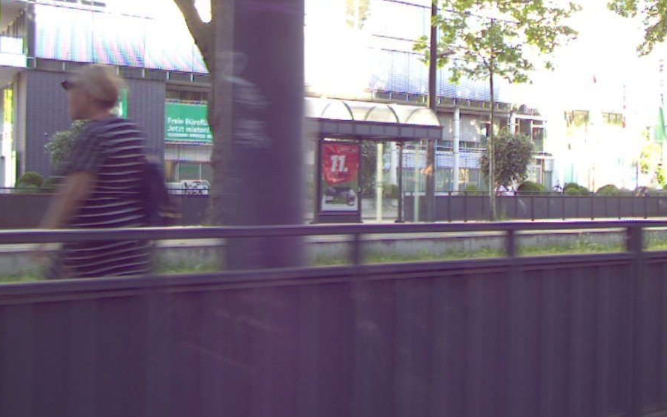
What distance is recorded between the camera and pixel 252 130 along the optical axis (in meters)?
2.45

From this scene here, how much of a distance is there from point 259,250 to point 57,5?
37.7 metres

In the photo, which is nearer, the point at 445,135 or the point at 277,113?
the point at 277,113

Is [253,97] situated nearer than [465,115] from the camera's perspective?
Yes

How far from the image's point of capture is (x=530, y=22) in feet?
68.5

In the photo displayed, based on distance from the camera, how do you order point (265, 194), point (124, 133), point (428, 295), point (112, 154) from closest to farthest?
1. point (265, 194)
2. point (112, 154)
3. point (124, 133)
4. point (428, 295)

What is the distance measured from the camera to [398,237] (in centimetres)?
1472

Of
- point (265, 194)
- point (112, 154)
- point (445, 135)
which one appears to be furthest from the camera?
point (445, 135)

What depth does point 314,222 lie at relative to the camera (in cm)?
232

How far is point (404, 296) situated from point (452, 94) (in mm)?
44084

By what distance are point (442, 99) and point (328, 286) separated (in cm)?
4430

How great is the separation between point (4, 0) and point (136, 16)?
650 centimetres

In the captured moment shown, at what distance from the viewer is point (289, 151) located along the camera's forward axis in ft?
8.30

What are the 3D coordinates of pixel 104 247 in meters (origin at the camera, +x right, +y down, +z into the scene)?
(-1.04, 0.17, 3.33)

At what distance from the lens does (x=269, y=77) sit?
2.46 metres

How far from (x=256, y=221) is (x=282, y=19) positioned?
69 centimetres

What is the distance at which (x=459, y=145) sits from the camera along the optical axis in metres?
53.6

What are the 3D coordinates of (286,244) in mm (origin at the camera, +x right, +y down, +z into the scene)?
(-161, 114, 2481)

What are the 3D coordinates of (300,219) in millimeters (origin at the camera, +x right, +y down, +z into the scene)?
(-105, 31, 2300)

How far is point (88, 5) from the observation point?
121 feet

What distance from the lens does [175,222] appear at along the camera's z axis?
216 cm

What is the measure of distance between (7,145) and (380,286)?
111 ft

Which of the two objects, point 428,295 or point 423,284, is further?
point 423,284
